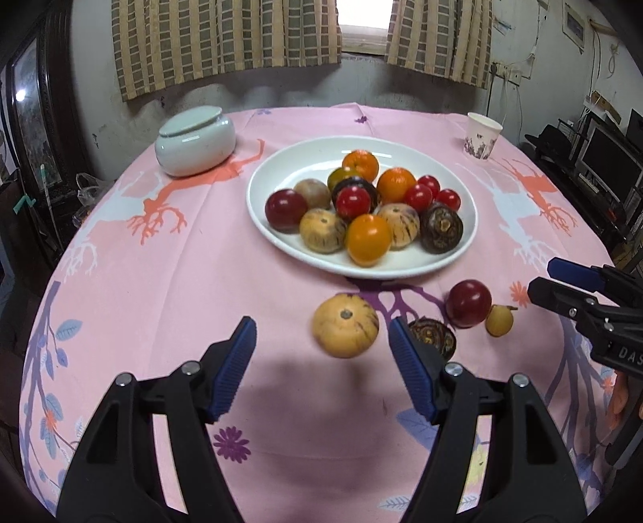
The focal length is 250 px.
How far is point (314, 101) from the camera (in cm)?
87.6
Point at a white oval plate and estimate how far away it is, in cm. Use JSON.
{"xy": [313, 158], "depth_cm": 32.3}
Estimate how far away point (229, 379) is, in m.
0.08
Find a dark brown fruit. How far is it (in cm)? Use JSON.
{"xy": [441, 224], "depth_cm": 20.3}
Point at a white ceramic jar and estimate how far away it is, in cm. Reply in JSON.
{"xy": [197, 138], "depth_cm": 29.4}
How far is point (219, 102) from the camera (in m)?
0.82
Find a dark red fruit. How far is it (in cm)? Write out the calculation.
Location: (286, 206)
Edges: (267, 199), (300, 219)
Size in the image = sqrt((300 - 267)**2 + (219 - 199)**2) = 39 px
Physical size ~ 3.6 cm
Distance from the camera = focal length * physical size / size in the image = 250 * 3.6 / 39 = 23.1 cm
